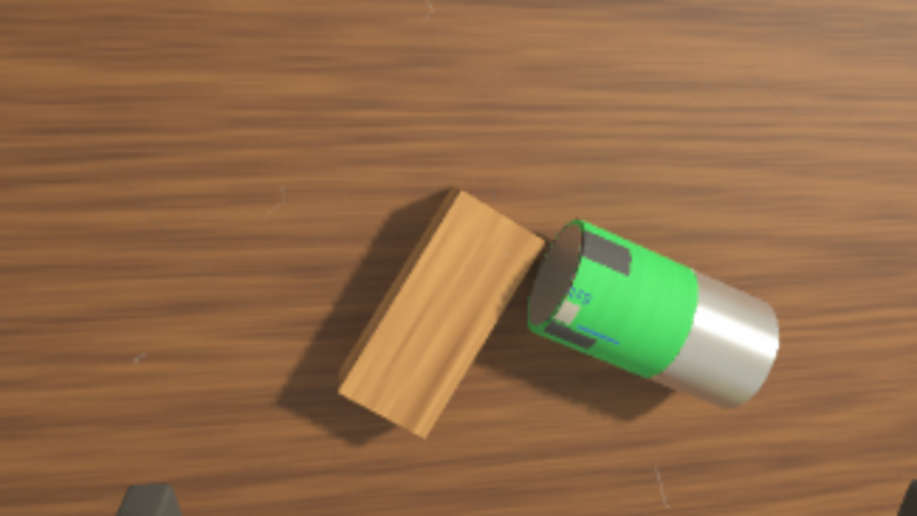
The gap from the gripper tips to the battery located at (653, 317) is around 110 mm.
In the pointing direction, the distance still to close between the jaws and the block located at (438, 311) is 98 mm.
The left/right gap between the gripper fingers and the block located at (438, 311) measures 20 mm to the left.
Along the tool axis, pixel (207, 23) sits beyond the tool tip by 139 mm.
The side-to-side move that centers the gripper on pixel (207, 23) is 81 mm to the left.
